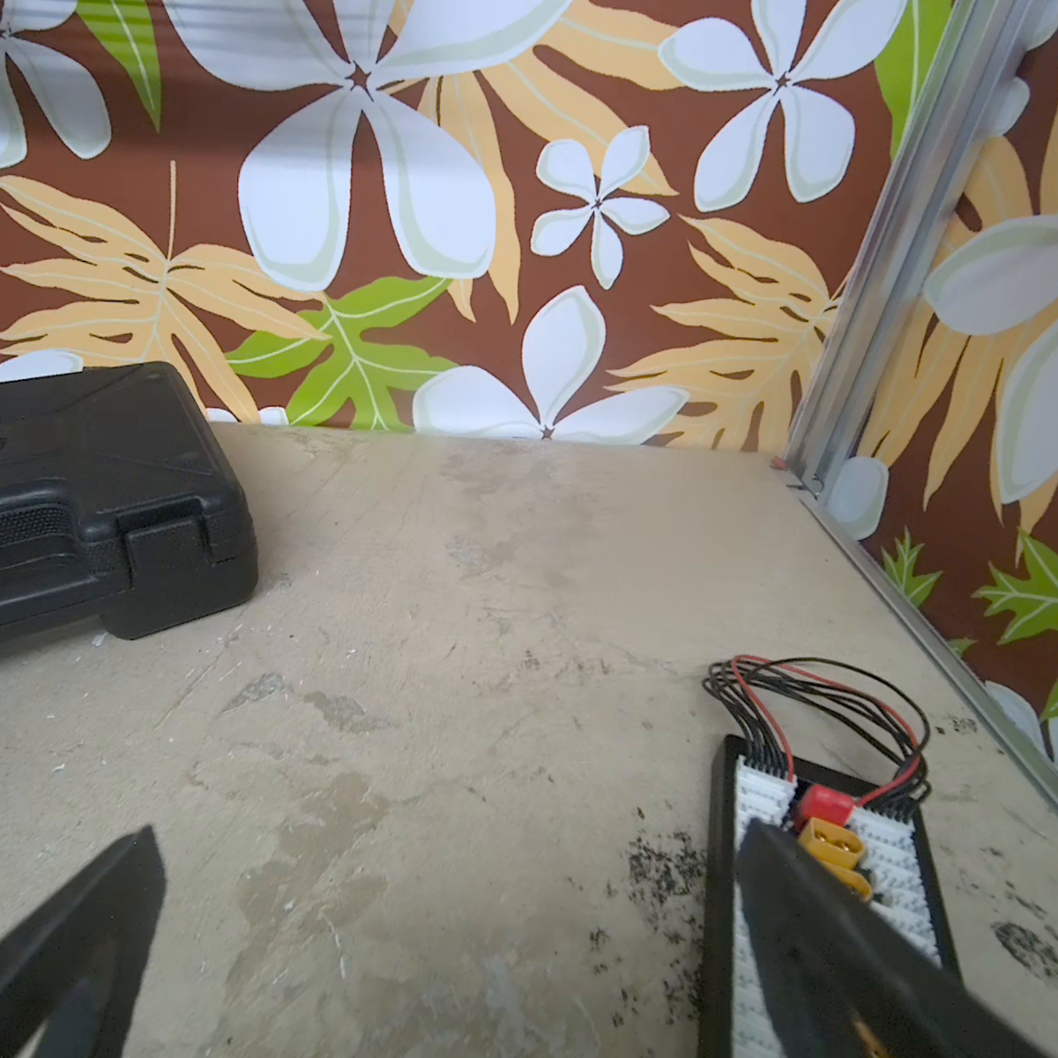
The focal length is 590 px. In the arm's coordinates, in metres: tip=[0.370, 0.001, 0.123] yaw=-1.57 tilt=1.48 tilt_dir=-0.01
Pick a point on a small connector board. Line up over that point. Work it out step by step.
Small connector board: at (901, 872)
Going straight down, the gripper lands: below the picture
Offset right in the picture: about 0.153 m
Offset up in the picture: about 0.056 m
Picture right, in the arm's axes = (cos(yaw), sin(yaw)) = (cos(-1.57), sin(-1.57)) = (0.001, -1.000)
Picture up, in the arm's axes = (-sin(yaw), cos(yaw)) = (1.000, 0.001)
Move = offset right * picture right + offset up * picture up = 0.153 * (0.001, -1.000) + 0.056 * (1.000, 0.001) = (0.056, -0.153) m
New position = tip + move = (0.370, 0.001) + (0.056, -0.153) = (0.426, -0.152) m
Distance to move = sqrt(0.056^2 + (-0.153)^2) = 0.163 m
Lined up before the move (within 0.02 m)? 0.163 >= 0.02, so no
